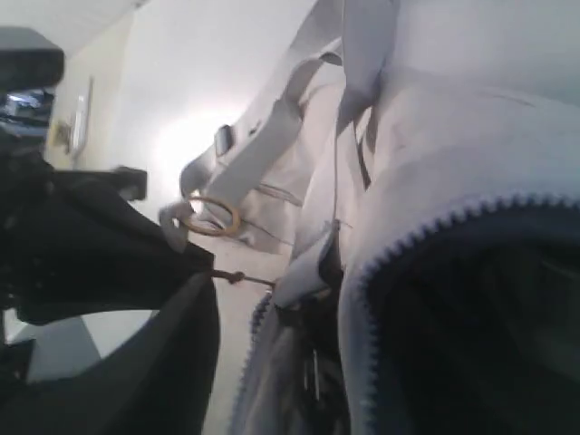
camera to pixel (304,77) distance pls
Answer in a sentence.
It's about 44.8 centimetres away.
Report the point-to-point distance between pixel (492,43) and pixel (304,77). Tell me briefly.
~19.7 centimetres
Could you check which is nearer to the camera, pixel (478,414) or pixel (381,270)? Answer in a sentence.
Pixel (478,414) is closest.
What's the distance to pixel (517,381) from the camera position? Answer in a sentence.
It's roughly 6.8 centimetres from the lens.
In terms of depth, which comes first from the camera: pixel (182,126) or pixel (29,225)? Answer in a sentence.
Pixel (29,225) is the nearer one.
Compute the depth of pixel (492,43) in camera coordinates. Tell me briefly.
Somewhere near 29.0 centimetres.
